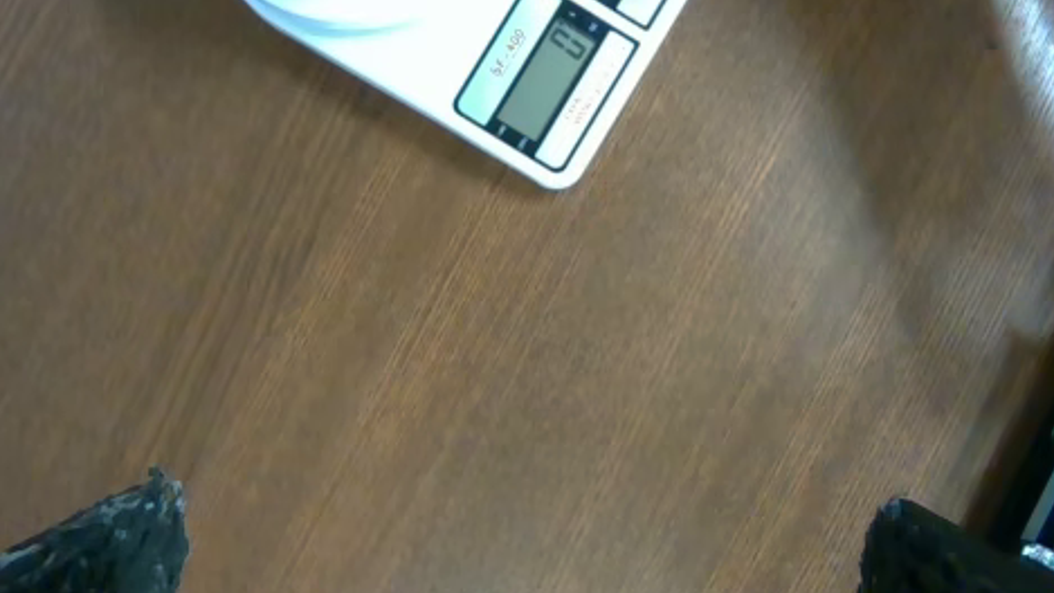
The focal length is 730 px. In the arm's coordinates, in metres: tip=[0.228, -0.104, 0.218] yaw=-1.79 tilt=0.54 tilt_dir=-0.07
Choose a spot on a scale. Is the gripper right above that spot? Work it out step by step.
Scale: at (502, 16)
Where the gripper would land: (577, 392)
Gap right in the picture ~ -0.033 m
Gap up in the picture ~ 0.161 m
Picture right, in the arm's axes = (cos(yaw), sin(yaw)) = (cos(-1.79), sin(-1.79)) = (-0.217, -0.976)
Picture up, in the arm's axes = (-sin(yaw), cos(yaw)) = (0.976, -0.217)
Move = gap right * picture right + gap up * picture up = -0.033 * (-0.217, -0.976) + 0.161 * (0.976, -0.217) = (0.164, -0.003) m
Goal = tip + move = (0.228, -0.104) + (0.164, -0.003) = (0.392, -0.107) m
Distance to move = sqrt(0.164**2 + (-0.003)**2) = 0.164 m
Lined up (within 0.02 m)? 0.164 >= 0.02, so no
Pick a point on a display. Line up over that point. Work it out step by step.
Display: at (567, 48)
Where the gripper would land: (577, 392)
Gap right in the picture ~ -0.004 m
Gap up in the picture ~ 0.149 m
Picture right, in the arm's axes = (cos(yaw), sin(yaw)) = (cos(-1.79), sin(-1.79)) = (-0.217, -0.976)
Picture up, in the arm's axes = (-sin(yaw), cos(yaw)) = (0.976, -0.217)
Move = gap right * picture right + gap up * picture up = -0.004 * (-0.217, -0.976) + 0.149 * (0.976, -0.217) = (0.146, -0.028) m
Goal = tip + move = (0.228, -0.104) + (0.146, -0.028) = (0.374, -0.132) m
Distance to move = sqrt(0.146**2 + (-0.028)**2) = 0.149 m
Lined up already (within 0.02 m)? 0.149 >= 0.02, so no
